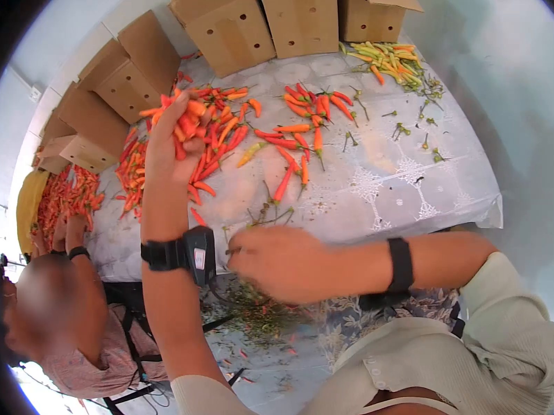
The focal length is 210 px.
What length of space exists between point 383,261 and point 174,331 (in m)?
0.251

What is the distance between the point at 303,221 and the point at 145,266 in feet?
0.753

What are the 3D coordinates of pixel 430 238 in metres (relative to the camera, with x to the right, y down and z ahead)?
(0.166, 0.033, 0.187)

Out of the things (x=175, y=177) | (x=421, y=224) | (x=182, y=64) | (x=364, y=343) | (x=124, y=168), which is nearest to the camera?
(x=175, y=177)

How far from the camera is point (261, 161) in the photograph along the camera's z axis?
1.171ft

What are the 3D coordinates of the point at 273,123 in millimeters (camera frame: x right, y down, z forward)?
(-8, -154, 371)

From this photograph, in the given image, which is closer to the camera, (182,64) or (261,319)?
(182,64)

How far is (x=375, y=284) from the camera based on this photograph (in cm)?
19.0

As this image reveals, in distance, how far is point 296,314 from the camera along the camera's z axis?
92.7 centimetres

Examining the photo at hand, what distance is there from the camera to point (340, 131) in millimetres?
337

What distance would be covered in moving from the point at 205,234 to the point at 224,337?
1.035 m

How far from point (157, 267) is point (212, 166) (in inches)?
8.18

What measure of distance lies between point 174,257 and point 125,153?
1.349ft

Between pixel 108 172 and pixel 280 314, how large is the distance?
93.2cm

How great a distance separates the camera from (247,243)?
219 mm

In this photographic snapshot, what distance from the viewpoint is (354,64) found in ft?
1.237

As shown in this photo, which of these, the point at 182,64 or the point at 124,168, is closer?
the point at 124,168

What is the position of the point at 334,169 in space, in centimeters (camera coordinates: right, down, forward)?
(8.9, -5.9, 32.0)

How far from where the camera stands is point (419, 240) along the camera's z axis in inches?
7.58

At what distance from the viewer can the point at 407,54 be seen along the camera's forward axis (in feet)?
1.111

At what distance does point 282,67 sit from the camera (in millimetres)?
418

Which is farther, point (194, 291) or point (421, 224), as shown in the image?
point (421, 224)

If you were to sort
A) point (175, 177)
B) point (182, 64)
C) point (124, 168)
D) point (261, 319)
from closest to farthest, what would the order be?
point (175, 177) < point (124, 168) < point (182, 64) < point (261, 319)
